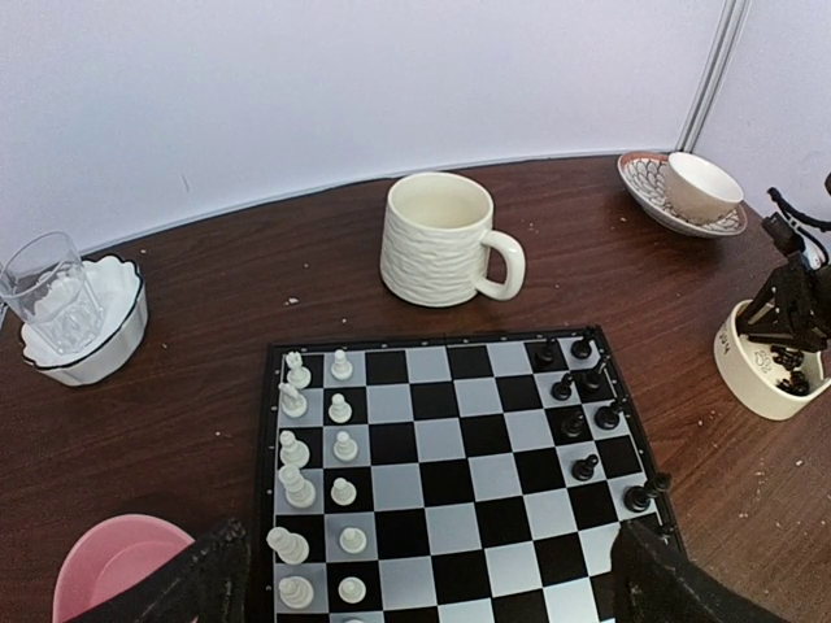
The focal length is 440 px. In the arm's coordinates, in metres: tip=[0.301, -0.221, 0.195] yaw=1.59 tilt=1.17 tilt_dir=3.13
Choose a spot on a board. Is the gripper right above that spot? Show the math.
Board: at (474, 513)
Where the gripper would land: (412, 611)
Offset right in the picture ≈ 0.037 m
Offset up in the picture ≈ 0.063 m
Picture right, in the arm's axes = (cos(yaw), sin(yaw)) = (cos(1.59), sin(1.59)) = (-0.019, 1.000)
Picture up, in the arm's axes = (-sin(yaw), cos(yaw)) = (-1.000, -0.019)
Move = offset right * picture right + offset up * picture up = 0.037 * (-0.019, 1.000) + 0.063 * (-1.000, -0.019) = (-0.064, 0.036) m
Goal = tip + move = (0.301, -0.221) + (-0.064, 0.036) = (0.237, -0.185) m
Length of the move = sqrt((-0.064)^2 + 0.036^2) = 0.073 m
Lined up (within 0.02 m)? 0.073 >= 0.02, so no
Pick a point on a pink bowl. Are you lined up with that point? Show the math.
Pink bowl: at (125, 548)
Where the gripper would land: (412, 611)
Offset right in the picture ≈ -0.194 m
Offset up in the picture ≈ 0.013 m
Picture right, in the arm's axes = (cos(yaw), sin(yaw)) = (cos(1.59), sin(1.59)) = (-0.019, 1.000)
Picture up, in the arm's axes = (-sin(yaw), cos(yaw)) = (-1.000, -0.019)
Move = offset right * picture right + offset up * picture up = -0.194 * (-0.019, 1.000) + 0.013 * (-1.000, -0.019) = (-0.009, -0.194) m
Goal = tip + move = (0.301, -0.221) + (-0.009, -0.194) = (0.292, -0.415) m
Length of the move = sqrt((-0.009)^2 + (-0.194)^2) = 0.194 m
Lined up (within 0.02 m)? 0.194 >= 0.02, so no
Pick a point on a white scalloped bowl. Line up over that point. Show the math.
White scalloped bowl: at (117, 279)
Where the gripper would land: (412, 611)
Offset right in the picture ≈ -0.297 m
Offset up in the picture ≈ 0.244 m
Picture right, in the arm's axes = (cos(yaw), sin(yaw)) = (cos(1.59), sin(1.59)) = (-0.019, 1.000)
Picture up, in the arm's axes = (-sin(yaw), cos(yaw)) = (-1.000, -0.019)
Move = offset right * picture right + offset up * picture up = -0.297 * (-0.019, 1.000) + 0.244 * (-1.000, -0.019) = (-0.238, -0.302) m
Goal = tip + move = (0.301, -0.221) + (-0.238, -0.302) = (0.063, -0.523) m
Length of the move = sqrt((-0.238)^2 + (-0.302)^2) = 0.385 m
Lined up to begin with (within 0.02 m)? 0.385 >= 0.02, so no
